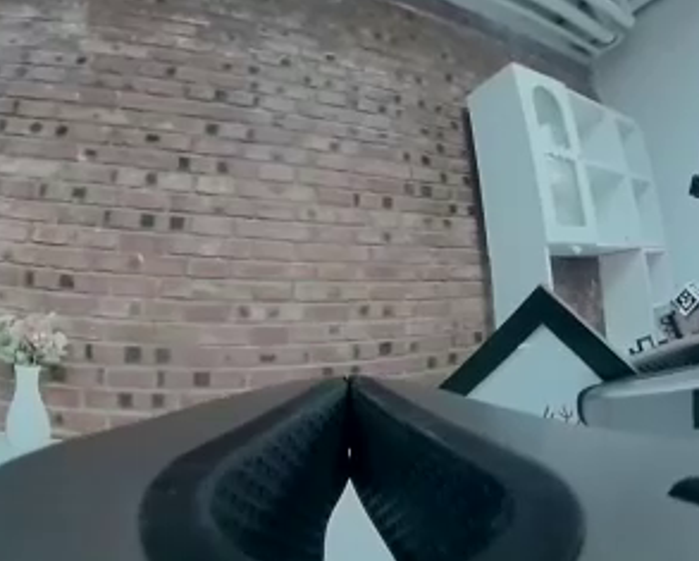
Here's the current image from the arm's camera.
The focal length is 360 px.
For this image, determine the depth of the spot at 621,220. Around 136.6 centimetres.
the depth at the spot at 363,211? Around 120.0 centimetres.
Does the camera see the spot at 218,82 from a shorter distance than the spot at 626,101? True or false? True.
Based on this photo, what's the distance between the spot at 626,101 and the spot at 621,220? Around 106.1 centimetres.
